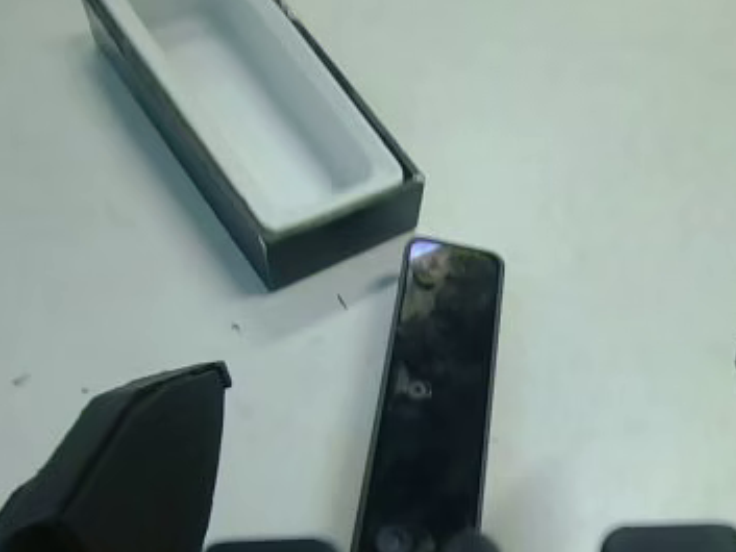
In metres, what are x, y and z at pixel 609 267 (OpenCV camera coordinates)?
(0.077, -0.004, 0.193)

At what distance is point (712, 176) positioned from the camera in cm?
22.0

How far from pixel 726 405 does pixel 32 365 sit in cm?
18.6

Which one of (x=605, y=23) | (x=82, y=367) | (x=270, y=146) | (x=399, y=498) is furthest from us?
(x=605, y=23)

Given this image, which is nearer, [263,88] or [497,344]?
[497,344]

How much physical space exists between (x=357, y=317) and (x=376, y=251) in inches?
0.91

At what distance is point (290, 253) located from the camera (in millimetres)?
170

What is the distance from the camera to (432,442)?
5.66 inches

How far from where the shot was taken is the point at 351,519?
0.473 feet

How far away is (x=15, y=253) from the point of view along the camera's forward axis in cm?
18.0

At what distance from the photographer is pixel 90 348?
0.166 m

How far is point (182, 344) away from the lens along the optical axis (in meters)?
0.168

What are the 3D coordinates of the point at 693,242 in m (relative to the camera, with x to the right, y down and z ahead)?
(0.110, -0.013, 0.202)

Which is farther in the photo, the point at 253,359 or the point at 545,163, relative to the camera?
the point at 545,163

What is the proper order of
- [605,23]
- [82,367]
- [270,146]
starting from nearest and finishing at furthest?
[82,367] < [270,146] < [605,23]

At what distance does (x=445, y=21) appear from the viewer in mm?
250

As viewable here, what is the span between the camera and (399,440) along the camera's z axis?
144mm

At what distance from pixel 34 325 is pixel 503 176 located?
14.0 cm

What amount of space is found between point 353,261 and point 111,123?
0.266 ft

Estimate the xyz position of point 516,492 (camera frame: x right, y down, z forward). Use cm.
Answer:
(3.7, 5.5, 15.0)

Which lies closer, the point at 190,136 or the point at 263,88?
the point at 190,136

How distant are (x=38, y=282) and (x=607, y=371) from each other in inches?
6.03
